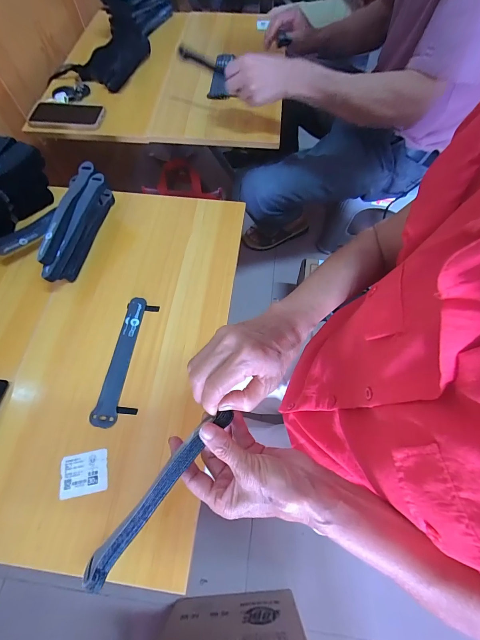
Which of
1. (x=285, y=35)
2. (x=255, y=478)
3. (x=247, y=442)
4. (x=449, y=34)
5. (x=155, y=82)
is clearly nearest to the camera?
(x=255, y=478)

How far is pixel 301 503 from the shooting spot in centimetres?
22.7

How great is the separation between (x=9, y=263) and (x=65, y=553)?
0.455 m

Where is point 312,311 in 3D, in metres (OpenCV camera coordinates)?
(0.074, -0.009, 0.300)

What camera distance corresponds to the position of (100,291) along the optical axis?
49.2 cm

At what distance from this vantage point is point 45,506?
35.5 centimetres

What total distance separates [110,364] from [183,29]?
3.624ft

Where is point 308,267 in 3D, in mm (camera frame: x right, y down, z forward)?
(211, -163, 893)

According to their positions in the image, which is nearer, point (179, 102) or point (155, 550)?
point (155, 550)

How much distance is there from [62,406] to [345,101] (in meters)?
0.711

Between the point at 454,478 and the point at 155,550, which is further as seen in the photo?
the point at 155,550

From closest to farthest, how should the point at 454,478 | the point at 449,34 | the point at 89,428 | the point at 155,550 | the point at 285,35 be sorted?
the point at 454,478 → the point at 155,550 → the point at 89,428 → the point at 449,34 → the point at 285,35

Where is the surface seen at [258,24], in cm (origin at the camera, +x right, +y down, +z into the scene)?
(5.7, -88.0, 86.5)

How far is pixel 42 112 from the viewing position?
2.311ft

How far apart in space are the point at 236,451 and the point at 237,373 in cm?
6.8

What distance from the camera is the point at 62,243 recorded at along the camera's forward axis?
0.462 metres

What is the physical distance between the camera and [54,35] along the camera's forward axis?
80.1cm

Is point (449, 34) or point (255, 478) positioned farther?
point (449, 34)

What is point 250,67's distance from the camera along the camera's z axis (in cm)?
55.6

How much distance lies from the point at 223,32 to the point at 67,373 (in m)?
1.125

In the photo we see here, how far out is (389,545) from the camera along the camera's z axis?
0.789ft

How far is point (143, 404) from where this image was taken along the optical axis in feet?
1.349

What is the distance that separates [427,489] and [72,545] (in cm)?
38.1
